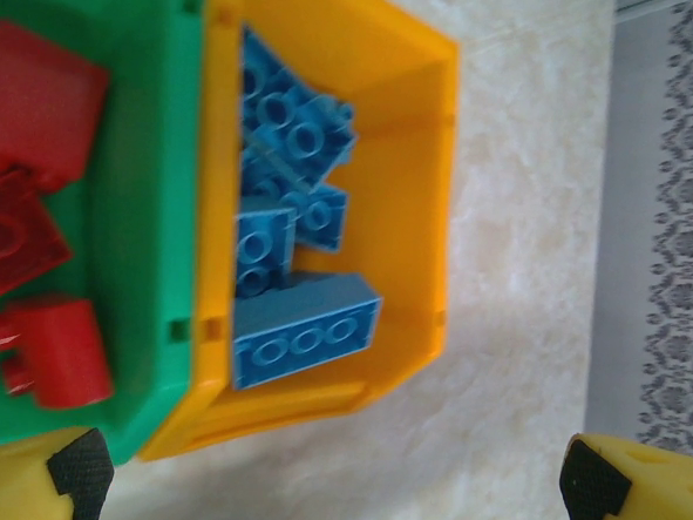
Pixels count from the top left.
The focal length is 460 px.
Prompt: After rotating the photo 90 degrees clockwise, is the blue brick at x=299, y=126 higher or lower than the red lego at x=34, y=112?
Response: lower

Prompt: In this photo, which edge of the red lego at x=34, y=112 faces toward the blue brick at x=299, y=126: right or left?
Response: right

